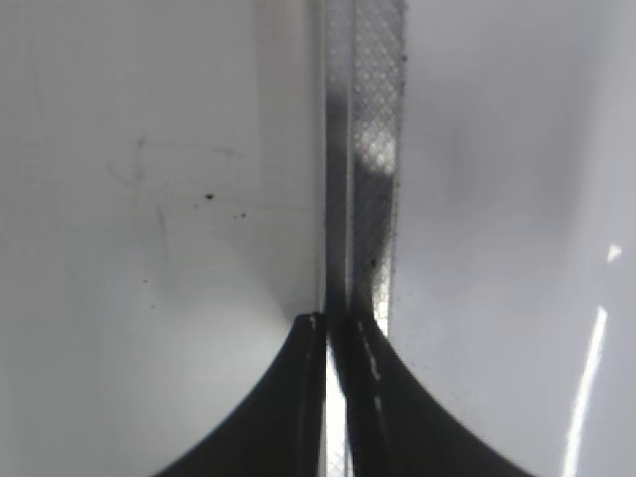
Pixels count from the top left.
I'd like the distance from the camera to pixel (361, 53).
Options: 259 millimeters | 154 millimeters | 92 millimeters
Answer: 92 millimeters
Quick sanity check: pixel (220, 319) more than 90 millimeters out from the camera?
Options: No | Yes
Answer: Yes
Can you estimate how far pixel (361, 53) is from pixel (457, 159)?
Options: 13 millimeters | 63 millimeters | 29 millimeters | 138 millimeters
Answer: 29 millimeters
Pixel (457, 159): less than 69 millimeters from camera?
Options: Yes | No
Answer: No
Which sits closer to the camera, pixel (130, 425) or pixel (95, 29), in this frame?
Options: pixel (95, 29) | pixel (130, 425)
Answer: pixel (95, 29)
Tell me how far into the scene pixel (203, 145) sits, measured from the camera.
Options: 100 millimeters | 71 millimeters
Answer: 100 millimeters
